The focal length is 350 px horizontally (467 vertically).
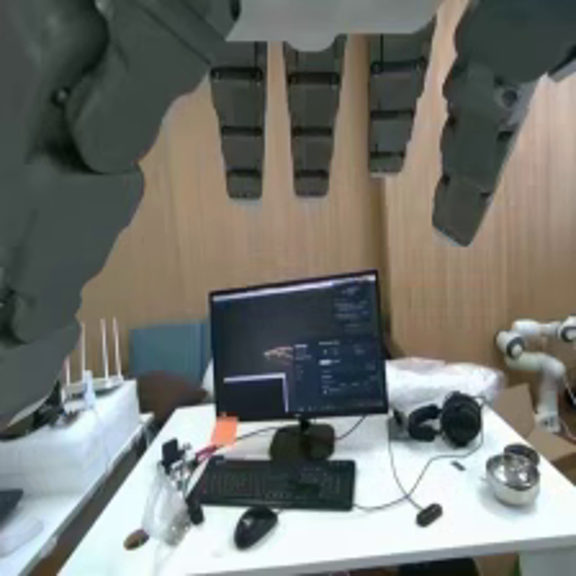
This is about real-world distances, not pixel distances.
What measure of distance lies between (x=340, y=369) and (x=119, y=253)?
2397 millimetres

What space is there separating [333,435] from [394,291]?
162.3 cm

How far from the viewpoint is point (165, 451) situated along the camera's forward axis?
43.62 inches

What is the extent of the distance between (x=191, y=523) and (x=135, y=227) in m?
2.366

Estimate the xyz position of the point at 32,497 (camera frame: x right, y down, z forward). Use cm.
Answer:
(-77.6, 47.5, 104.4)

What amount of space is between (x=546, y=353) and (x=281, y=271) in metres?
2.098

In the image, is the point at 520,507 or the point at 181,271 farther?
the point at 181,271

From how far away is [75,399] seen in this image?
1241mm

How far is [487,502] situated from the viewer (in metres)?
0.808

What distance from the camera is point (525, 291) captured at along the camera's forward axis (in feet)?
8.762

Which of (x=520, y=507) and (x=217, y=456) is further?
(x=217, y=456)

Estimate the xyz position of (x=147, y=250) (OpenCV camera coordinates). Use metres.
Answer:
(-1.166, -0.219, 2.847)

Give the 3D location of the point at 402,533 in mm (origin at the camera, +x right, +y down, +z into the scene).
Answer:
(240, 405, 760)

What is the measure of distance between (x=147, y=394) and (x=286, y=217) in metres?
1.399

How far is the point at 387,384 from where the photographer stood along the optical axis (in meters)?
1.126

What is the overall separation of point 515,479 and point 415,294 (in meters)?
1.851

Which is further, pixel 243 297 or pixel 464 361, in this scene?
pixel 464 361

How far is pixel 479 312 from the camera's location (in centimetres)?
257.7

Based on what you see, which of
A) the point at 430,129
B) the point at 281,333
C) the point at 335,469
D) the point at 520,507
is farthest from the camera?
the point at 430,129

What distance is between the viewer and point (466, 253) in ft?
8.377

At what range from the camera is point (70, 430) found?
1.058m

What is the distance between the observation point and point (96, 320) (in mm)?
2889

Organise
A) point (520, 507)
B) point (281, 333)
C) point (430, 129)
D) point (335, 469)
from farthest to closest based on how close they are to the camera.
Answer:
point (430, 129)
point (281, 333)
point (335, 469)
point (520, 507)
